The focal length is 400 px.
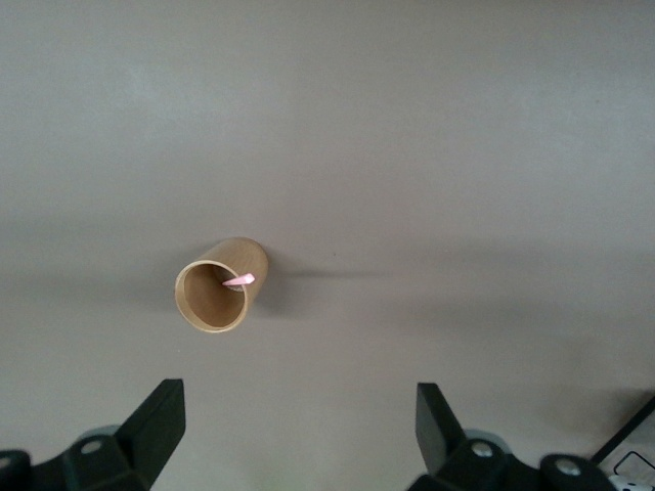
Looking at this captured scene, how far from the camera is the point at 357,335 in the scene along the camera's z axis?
1.858ft

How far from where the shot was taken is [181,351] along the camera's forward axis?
57.8cm

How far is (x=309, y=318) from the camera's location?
0.562 m

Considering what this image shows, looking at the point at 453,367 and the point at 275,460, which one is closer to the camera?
the point at 453,367

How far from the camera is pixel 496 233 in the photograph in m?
0.529

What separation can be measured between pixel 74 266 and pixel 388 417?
50.6 cm

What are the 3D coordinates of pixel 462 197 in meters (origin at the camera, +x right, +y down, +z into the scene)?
(0.173, -0.064, 0.518)

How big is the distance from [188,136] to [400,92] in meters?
0.274

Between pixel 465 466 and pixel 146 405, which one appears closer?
pixel 465 466

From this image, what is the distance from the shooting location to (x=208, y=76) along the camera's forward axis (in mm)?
489

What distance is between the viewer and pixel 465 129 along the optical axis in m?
0.498

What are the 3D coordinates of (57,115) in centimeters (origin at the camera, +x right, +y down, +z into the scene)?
(-35.0, -17.0, 50.3)

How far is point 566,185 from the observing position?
1.681 feet

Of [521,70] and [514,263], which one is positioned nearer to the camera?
[521,70]

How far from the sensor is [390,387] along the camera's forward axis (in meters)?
0.585

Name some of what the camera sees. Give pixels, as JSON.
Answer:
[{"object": "cylinder", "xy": [220, 285]}]

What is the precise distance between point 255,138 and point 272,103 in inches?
1.91

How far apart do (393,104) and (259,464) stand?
0.571 metres
